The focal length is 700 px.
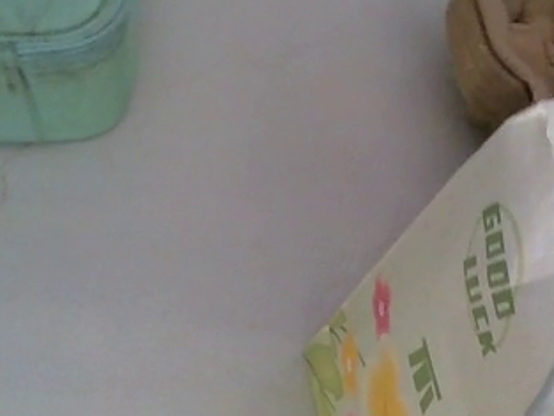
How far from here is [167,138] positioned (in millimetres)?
422

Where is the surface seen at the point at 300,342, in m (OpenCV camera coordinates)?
(0.013, 0.075, 0.386)

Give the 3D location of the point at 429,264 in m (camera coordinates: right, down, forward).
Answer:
(0.043, 0.016, 0.192)

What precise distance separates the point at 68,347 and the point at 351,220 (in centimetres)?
17.3

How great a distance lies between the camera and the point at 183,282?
0.389 metres

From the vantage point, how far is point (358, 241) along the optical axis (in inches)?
16.40

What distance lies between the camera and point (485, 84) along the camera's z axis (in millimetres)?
398

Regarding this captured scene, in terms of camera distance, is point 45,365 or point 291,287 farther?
point 291,287

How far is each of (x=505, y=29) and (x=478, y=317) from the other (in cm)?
27.9

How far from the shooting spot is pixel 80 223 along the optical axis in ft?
1.289

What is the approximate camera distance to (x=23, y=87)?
1.160ft

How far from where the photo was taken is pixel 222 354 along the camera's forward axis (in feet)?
1.235

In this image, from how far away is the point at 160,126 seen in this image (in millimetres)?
425

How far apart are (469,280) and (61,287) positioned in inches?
10.41

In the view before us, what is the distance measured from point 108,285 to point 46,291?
31 millimetres

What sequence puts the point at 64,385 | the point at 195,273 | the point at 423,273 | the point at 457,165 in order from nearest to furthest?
the point at 423,273
the point at 64,385
the point at 195,273
the point at 457,165

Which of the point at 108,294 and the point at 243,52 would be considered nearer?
the point at 108,294

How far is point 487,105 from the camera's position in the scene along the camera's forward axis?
40.5cm

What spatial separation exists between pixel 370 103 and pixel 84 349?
232mm

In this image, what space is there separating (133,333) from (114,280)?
31 mm

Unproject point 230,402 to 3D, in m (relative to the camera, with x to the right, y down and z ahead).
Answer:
(-0.024, 0.103, 0.367)

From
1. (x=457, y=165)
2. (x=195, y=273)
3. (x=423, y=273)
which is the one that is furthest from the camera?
(x=457, y=165)

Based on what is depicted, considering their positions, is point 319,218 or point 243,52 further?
point 243,52
